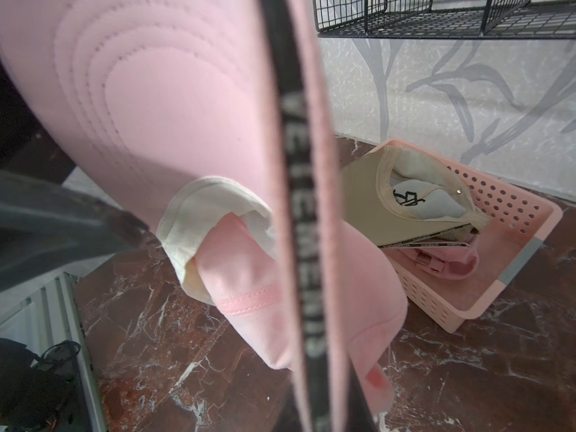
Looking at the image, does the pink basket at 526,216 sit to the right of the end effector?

Yes

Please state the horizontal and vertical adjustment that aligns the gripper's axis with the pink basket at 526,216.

29.9 cm right and 7.1 cm down

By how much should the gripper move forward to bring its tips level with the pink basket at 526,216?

26.2 cm

